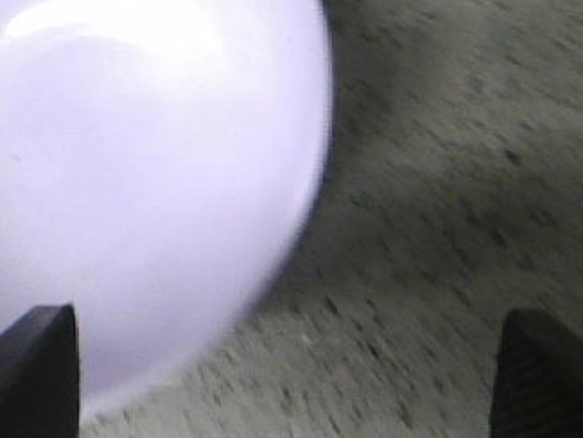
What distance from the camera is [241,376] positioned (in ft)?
0.75

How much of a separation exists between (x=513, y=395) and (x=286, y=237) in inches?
2.90

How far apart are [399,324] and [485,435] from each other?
3.3 centimetres

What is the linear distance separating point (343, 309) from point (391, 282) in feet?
0.05

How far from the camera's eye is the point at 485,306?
22.4 centimetres

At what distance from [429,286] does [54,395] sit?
0.442 feet

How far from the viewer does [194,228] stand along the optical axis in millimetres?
218

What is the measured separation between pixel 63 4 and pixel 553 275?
143 mm

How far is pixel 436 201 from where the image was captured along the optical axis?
0.751ft

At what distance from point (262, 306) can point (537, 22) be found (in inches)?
4.07

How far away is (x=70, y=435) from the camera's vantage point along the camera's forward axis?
0.379 feet

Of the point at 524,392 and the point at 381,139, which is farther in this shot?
the point at 381,139

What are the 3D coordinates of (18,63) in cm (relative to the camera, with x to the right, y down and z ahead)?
(-7.1, -4.1, 23.2)

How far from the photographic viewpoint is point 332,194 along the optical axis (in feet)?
0.76

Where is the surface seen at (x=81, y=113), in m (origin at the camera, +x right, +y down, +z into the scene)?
(-0.055, -0.028, 0.232)

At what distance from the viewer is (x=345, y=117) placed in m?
0.23

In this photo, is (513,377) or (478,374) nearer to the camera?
(513,377)

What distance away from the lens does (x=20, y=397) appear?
0.316ft

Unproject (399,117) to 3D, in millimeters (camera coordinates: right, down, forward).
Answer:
(28, -27, 233)

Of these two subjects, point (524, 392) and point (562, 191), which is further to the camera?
point (562, 191)

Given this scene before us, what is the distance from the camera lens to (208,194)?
222 mm
